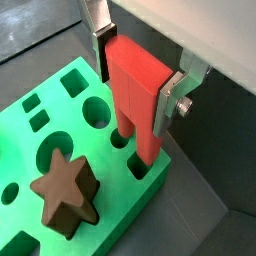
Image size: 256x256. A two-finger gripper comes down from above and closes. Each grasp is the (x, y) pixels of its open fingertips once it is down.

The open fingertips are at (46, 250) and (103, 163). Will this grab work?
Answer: Yes

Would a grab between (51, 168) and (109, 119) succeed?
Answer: No

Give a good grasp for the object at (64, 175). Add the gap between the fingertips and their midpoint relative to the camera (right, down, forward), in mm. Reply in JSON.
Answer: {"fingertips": [[43, 241], [96, 159]], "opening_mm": 78, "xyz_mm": [-56, 54, 164]}

